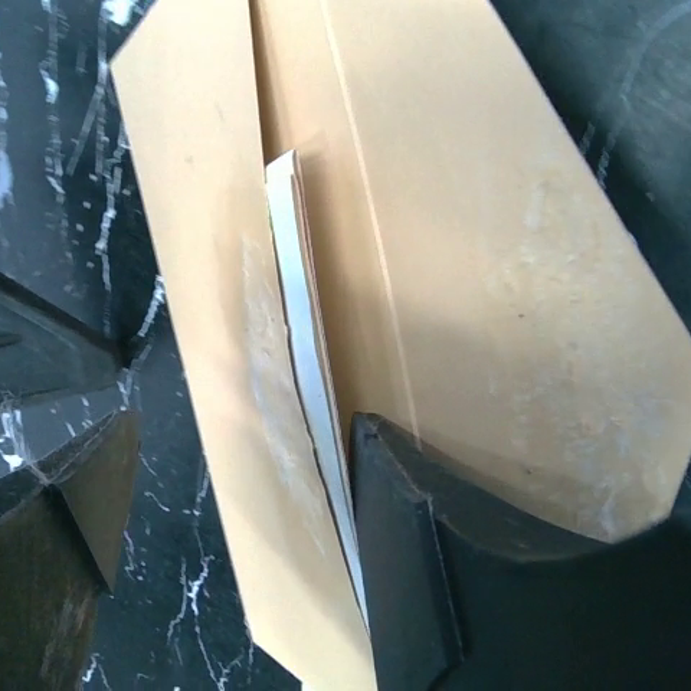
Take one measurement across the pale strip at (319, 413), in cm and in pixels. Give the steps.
True span ≈ 11.4 cm
Endpoints: (278, 159), (344, 561)
Span in pixels = √((344 - 278)² + (561 - 159)²) = 407 px
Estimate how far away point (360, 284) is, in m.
0.16
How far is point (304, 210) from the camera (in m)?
0.15
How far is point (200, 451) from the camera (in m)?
0.23
